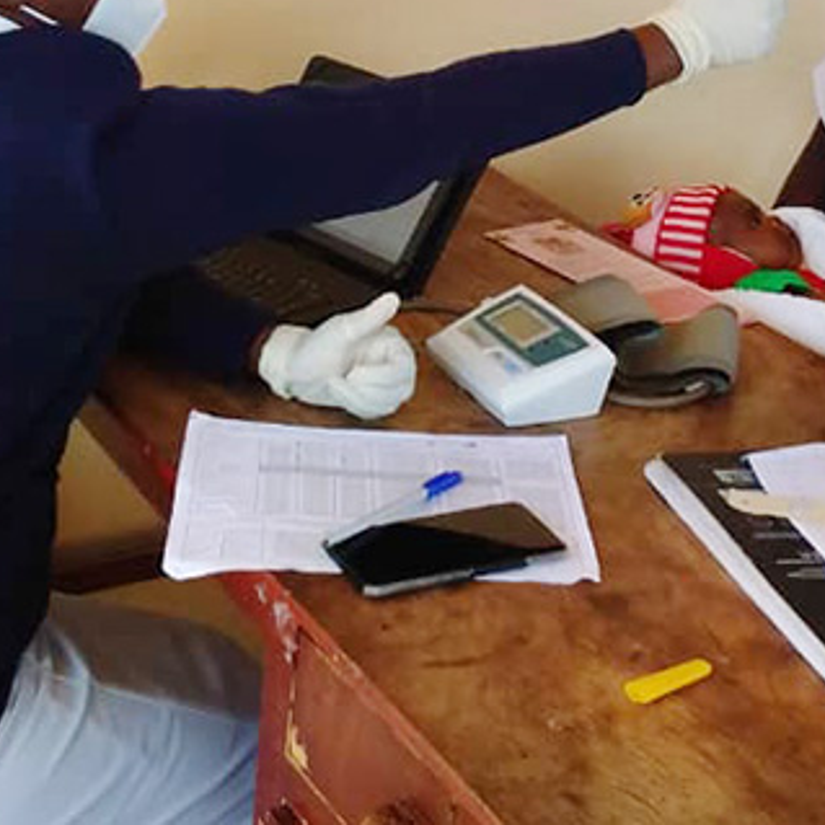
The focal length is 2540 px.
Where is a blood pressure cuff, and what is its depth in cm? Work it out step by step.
Location: (655, 345)
Opposite edges: (552, 296), (733, 384)
Apparent size = √((733 - 552)² + (384 - 296)²) = 201 px
Actual size ≈ 14.3 cm
Distance = focal length × actual size / apparent size = 2540 × 14.3 / 201 = 180.7 cm
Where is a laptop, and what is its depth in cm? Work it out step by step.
Location: (345, 244)
Opposite edges: (241, 296), (484, 169)
Apparent size = √((484 - 241)² + (296 - 169)²) = 274 px
Actual size ≈ 20.9 cm
Distance = focal length × actual size / apparent size = 2540 × 20.9 / 274 = 193.7 cm
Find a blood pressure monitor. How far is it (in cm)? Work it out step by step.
Location: (526, 360)
Opposite edges: (435, 334), (609, 384)
Apparent size = √((609 - 435)² + (384 - 334)²) = 181 px
Actual size ≈ 12.5 cm
Distance = focal length × actual size / apparent size = 2540 × 12.5 / 181 = 175.4 cm
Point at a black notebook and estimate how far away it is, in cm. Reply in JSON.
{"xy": [782, 575], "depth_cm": 155.5}
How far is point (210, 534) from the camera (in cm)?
156.3
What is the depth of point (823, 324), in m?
1.989
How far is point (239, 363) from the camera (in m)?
1.761
